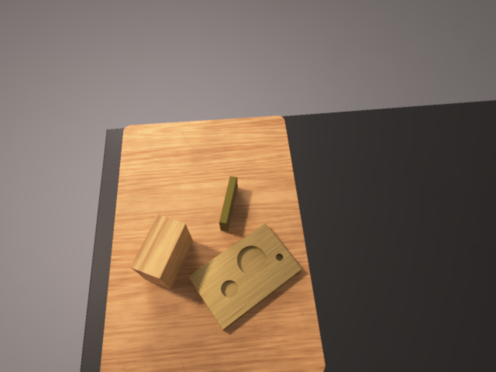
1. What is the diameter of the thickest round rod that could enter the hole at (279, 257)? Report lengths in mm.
Approximately 10 millimeters
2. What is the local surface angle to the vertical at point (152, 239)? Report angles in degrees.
Approximately 90 deg
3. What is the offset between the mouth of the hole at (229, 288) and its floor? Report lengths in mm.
Approximately 8 millimeters
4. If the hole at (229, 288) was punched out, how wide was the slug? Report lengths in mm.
Approximately 21 millimeters
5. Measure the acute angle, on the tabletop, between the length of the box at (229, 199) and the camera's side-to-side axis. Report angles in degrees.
Approximately 80 deg
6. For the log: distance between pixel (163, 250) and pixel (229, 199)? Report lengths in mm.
Approximately 112 millimeters
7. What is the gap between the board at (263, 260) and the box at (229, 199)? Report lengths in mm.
Approximately 23 millimeters
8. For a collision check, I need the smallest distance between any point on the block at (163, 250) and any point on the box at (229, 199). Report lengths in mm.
Approximately 39 millimeters
